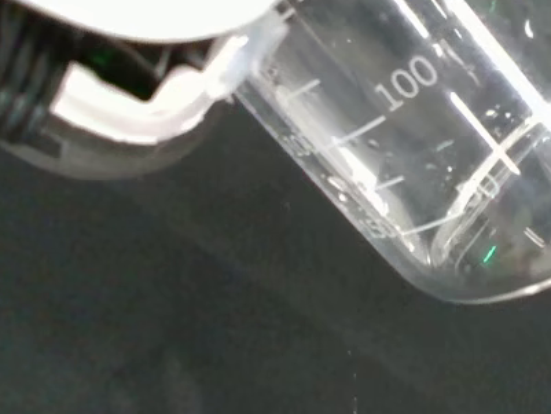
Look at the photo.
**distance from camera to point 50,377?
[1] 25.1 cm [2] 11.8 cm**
1

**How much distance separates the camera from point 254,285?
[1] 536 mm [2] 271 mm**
2

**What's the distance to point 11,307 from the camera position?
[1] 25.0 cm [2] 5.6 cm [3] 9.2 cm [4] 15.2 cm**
1

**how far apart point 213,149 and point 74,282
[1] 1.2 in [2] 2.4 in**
2

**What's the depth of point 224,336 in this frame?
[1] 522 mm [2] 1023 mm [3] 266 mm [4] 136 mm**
3

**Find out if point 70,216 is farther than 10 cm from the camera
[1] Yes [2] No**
1

